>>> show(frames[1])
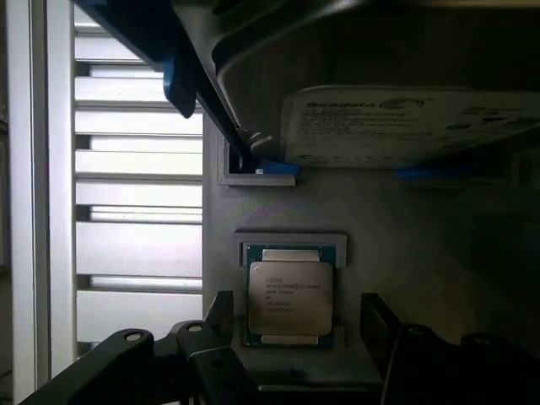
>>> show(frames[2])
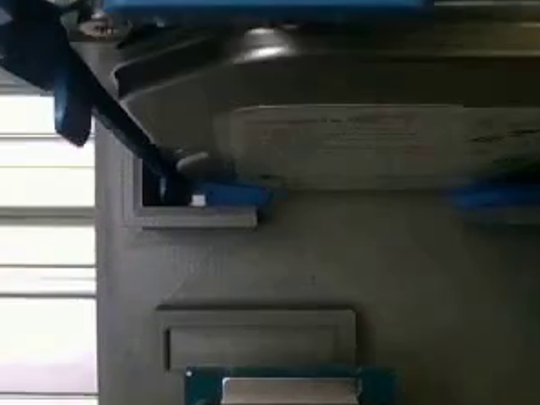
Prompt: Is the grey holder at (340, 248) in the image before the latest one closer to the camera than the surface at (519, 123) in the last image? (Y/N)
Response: N

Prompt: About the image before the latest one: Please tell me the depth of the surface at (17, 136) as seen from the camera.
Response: 18.4 centimeters

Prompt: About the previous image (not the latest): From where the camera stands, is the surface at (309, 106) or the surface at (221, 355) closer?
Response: The surface at (309, 106)

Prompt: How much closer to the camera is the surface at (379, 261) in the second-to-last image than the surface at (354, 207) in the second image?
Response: 3.5 centimeters

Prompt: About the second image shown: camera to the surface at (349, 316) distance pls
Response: 20.0 centimeters

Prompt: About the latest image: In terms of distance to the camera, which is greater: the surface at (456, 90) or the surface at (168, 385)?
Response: The surface at (168, 385)

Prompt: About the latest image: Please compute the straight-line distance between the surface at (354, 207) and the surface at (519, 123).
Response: 10.9 centimeters

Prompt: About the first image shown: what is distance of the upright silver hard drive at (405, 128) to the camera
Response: 8.2 centimeters

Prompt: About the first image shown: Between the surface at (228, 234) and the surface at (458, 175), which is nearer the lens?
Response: The surface at (458, 175)

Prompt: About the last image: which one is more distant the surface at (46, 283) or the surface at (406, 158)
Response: The surface at (46, 283)

